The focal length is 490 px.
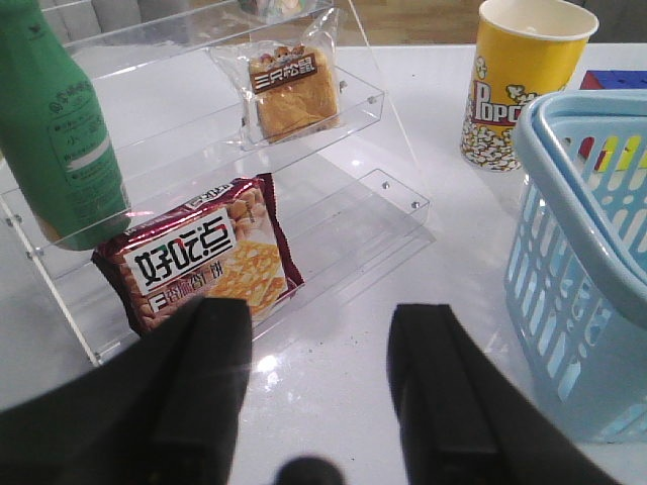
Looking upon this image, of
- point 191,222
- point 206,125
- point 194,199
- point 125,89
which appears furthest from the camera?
point 125,89

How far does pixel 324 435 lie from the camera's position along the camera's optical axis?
37.3 centimetres

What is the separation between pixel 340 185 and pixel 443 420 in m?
0.527

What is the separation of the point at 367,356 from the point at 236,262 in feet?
0.453

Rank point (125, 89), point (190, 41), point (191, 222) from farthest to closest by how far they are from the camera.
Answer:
point (125, 89) → point (190, 41) → point (191, 222)

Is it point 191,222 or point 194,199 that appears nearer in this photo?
point 191,222

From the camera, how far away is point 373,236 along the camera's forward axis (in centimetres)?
53.2

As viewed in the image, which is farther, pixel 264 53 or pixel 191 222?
pixel 264 53

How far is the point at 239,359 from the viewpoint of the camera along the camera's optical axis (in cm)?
9.6

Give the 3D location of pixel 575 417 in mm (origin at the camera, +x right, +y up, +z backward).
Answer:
(179, -141, -356)

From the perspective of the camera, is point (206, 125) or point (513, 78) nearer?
point (513, 78)

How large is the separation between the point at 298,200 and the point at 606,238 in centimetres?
35.8

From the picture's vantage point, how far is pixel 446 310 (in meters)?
0.112

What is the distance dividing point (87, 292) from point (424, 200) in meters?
0.368

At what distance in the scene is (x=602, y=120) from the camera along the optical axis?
0.390 metres

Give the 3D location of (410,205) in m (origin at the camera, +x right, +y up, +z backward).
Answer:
(0.100, 0.017, -0.570)

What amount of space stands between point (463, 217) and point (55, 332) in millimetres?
422

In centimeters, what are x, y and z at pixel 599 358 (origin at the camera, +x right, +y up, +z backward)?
(17.1, -8.6, -31.1)

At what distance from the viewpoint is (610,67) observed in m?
0.806

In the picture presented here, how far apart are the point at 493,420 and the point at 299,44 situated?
0.409m

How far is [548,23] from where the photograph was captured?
1.817 ft

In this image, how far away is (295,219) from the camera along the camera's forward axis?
0.551m

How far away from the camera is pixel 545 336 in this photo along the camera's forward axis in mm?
386
